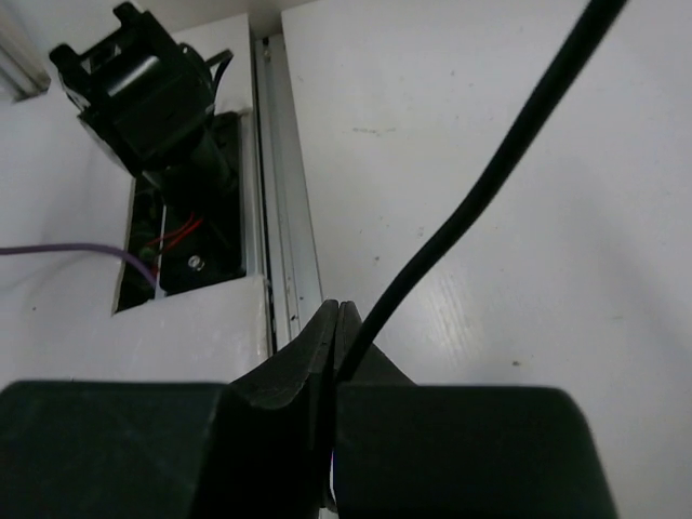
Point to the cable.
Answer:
(487, 184)

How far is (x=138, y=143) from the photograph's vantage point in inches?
10.84

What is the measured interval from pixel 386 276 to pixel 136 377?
0.631 ft

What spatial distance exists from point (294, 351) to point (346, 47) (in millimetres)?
455

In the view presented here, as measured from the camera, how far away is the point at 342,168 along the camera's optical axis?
0.38m

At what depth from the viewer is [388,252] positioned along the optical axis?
32.1 centimetres

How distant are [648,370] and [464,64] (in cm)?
31.6

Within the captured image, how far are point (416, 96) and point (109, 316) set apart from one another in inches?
13.08

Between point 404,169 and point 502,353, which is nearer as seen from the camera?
point 502,353

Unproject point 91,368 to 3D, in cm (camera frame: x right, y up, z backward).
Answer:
(-19.7, -8.3, -31.3)

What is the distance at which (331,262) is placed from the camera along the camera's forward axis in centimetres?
32.6

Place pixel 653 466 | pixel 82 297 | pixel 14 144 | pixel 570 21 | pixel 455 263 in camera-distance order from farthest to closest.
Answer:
1. pixel 14 144
2. pixel 570 21
3. pixel 82 297
4. pixel 455 263
5. pixel 653 466

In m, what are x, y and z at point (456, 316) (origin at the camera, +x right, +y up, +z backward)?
(0.068, -0.040, -0.284)

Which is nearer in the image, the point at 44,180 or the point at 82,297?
the point at 82,297

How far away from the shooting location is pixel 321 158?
1.272ft

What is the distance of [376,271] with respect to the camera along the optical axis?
31.4 centimetres

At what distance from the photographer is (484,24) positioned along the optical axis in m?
0.45

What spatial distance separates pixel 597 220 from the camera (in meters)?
0.30
